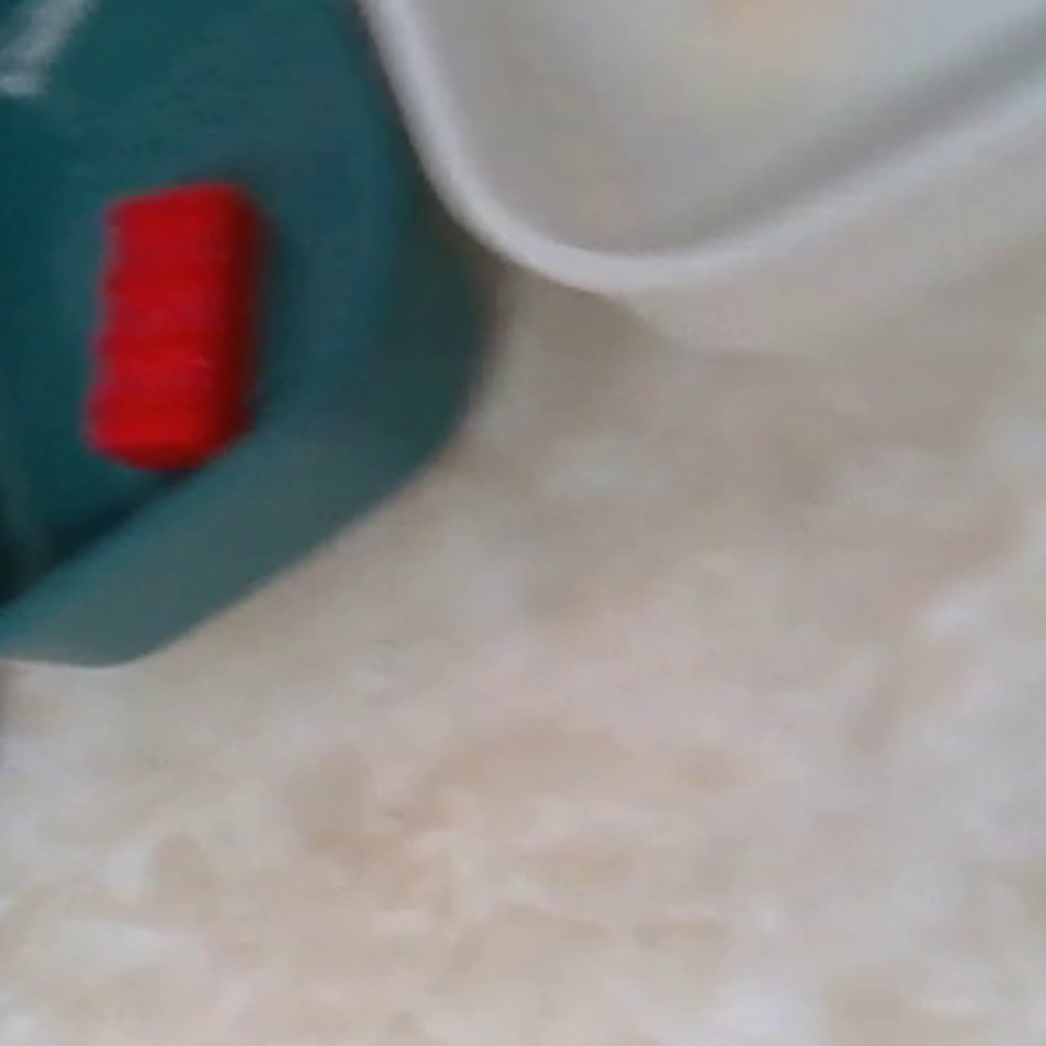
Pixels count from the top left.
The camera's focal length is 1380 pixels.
For the white tub at (x=764, y=159) to reach the location of the red lego at (x=173, y=351), what distances along the camera's left/right, up/down and forward/back are needed? (in centimeters)
=> left 13.0, down 3.0 and forward 3.7
Based on the image, is the red lego at (x=173, y=351) less than 2 cm across? (Y/N)
=> N
